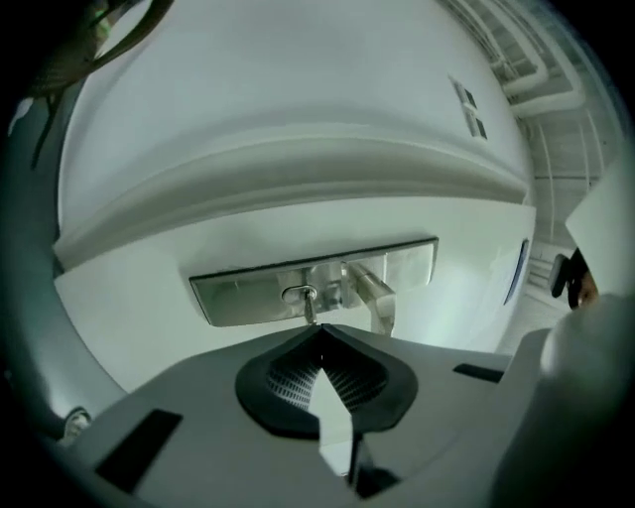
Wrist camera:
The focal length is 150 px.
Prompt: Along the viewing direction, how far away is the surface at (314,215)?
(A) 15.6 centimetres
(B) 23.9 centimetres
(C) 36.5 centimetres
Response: (A)

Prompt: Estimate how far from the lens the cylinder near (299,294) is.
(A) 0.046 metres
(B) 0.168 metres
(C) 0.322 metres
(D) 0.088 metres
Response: (B)

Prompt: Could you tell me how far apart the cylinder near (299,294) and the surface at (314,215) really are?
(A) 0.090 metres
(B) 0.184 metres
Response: (A)

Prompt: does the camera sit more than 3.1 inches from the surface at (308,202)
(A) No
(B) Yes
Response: (B)

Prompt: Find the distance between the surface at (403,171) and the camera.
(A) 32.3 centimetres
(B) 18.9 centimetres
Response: (B)

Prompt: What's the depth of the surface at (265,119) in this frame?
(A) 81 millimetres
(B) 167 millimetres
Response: (B)

